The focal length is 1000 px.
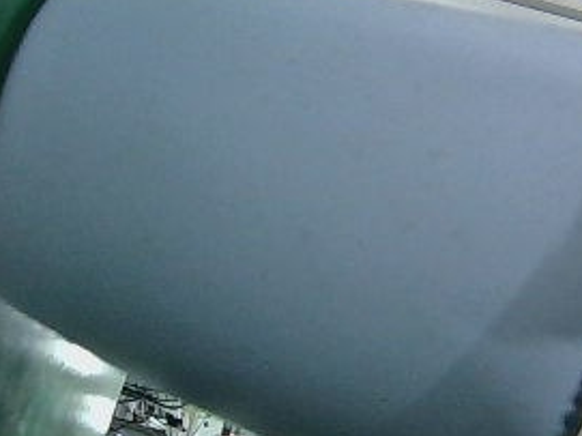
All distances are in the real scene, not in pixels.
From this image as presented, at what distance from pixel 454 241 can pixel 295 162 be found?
0.069ft

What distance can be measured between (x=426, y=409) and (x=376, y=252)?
19 mm

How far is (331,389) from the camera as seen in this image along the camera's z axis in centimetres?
12.0

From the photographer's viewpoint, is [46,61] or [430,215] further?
[46,61]

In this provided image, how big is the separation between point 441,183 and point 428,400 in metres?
0.025

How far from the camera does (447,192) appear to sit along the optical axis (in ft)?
0.370

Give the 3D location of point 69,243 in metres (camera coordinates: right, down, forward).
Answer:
(-0.029, 0.003, 0.132)

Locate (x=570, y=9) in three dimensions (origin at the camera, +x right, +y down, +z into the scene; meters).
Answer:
(0.168, -0.124, 0.627)

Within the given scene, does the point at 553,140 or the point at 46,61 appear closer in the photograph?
the point at 553,140

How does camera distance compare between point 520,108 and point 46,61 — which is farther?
point 46,61

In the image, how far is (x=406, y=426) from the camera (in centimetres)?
11.8

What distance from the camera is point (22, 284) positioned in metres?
0.140

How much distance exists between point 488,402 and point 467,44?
0.141 ft

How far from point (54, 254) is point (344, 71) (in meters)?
0.046

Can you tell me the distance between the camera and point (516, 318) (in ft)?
0.361

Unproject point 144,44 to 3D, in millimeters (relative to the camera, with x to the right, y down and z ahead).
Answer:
(-19, -23, 132)

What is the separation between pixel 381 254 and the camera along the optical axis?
11.4cm

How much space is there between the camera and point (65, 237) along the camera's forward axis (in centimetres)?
13.2

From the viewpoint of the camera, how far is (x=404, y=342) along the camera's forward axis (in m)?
0.114

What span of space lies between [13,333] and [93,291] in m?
0.047

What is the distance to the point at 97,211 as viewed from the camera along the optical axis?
0.422 feet
